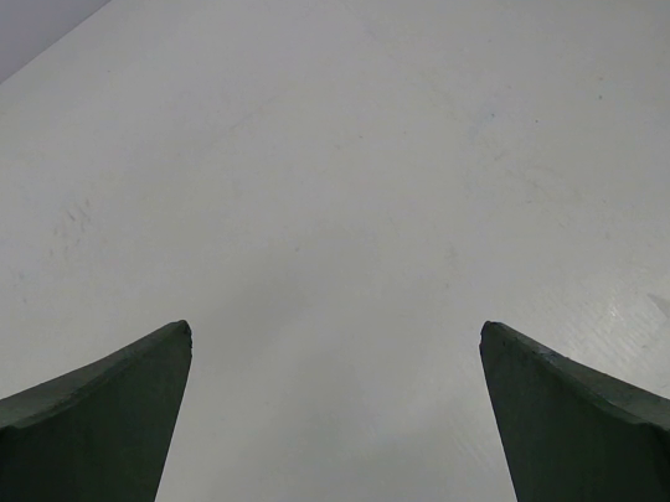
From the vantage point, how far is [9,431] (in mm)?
68

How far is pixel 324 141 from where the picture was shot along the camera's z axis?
413 millimetres

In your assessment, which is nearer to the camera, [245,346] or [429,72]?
[245,346]

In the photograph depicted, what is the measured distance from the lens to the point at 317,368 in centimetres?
34.6

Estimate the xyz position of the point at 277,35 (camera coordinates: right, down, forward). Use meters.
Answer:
(-0.054, -0.203, 0.469)

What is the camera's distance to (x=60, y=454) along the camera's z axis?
7.9cm

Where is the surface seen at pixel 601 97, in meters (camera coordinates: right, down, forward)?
(0.196, -0.113, 0.360)

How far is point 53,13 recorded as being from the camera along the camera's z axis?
0.533 metres

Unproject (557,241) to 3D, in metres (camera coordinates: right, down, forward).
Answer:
(0.153, -0.007, 0.332)

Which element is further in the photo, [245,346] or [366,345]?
[245,346]

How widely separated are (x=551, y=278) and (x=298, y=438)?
0.205 m

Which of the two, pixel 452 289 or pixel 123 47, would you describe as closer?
pixel 452 289

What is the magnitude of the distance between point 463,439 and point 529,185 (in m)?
0.184

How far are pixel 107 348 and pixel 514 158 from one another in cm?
35.7

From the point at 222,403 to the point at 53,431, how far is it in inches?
11.55

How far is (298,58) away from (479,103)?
0.171 meters

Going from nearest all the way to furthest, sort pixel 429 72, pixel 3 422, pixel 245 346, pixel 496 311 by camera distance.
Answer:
pixel 3 422
pixel 496 311
pixel 245 346
pixel 429 72

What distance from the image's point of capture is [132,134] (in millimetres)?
476

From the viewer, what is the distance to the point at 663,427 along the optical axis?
0.222 feet

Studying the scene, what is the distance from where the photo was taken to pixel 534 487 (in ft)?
0.347

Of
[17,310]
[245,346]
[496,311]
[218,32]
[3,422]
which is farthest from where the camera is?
[218,32]

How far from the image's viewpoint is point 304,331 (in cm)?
35.8

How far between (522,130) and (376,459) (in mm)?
260
